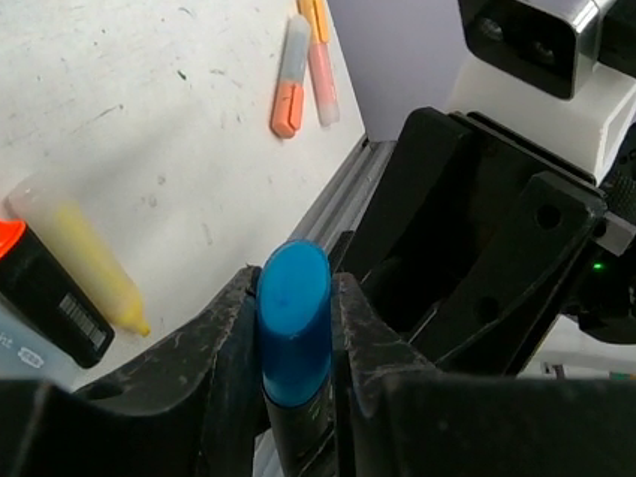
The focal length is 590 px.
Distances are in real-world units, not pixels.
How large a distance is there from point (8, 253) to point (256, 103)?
0.817ft

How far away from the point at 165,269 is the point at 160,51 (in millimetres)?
133

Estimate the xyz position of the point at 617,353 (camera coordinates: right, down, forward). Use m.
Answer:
(0.219, 0.084, 0.430)

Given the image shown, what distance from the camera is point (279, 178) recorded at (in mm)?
468

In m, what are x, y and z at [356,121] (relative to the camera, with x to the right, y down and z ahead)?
(0.042, -0.125, 0.628)

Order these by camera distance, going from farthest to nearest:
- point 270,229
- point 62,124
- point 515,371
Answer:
point 270,229
point 62,124
point 515,371

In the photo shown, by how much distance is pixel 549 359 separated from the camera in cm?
44.0

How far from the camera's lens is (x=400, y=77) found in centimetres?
66.6

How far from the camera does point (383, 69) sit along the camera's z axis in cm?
66.7

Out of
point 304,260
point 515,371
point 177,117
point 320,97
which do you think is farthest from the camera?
point 320,97

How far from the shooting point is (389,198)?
19.7 cm

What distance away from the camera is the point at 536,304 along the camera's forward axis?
0.593 ft

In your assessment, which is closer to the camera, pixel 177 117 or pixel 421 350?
pixel 421 350

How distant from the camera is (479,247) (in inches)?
7.83

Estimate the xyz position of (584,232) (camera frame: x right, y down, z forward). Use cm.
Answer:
(7.5, -0.2, 16.6)

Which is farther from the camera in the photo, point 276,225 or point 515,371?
point 276,225

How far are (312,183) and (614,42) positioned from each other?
0.367 m

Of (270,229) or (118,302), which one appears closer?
(118,302)

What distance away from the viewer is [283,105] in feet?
1.519

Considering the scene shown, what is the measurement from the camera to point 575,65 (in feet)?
0.534

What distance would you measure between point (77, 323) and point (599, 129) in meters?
0.227

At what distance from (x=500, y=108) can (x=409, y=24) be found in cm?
47.3
